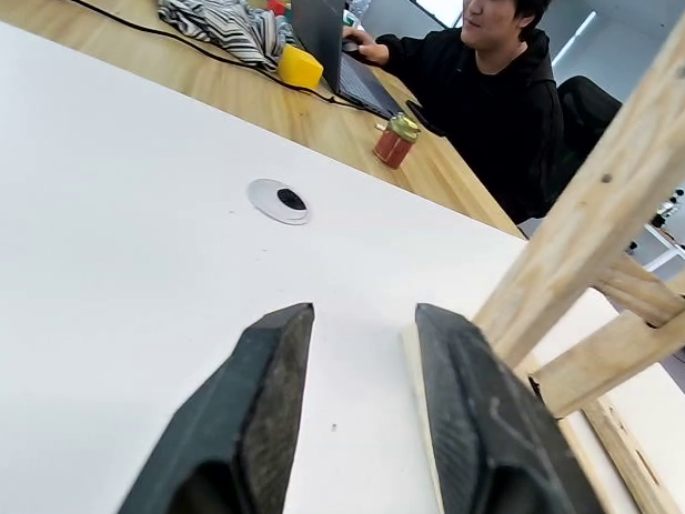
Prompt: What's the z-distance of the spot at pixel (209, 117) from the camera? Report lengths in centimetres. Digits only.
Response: 35.6

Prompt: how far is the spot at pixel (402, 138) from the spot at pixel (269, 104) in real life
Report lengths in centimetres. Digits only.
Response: 20.3

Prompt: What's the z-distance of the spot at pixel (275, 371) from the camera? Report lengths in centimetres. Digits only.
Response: 6.6

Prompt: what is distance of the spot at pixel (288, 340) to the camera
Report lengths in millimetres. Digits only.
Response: 74

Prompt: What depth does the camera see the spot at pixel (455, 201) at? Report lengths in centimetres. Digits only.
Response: 63.2

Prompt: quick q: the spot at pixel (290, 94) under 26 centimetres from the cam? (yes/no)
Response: no

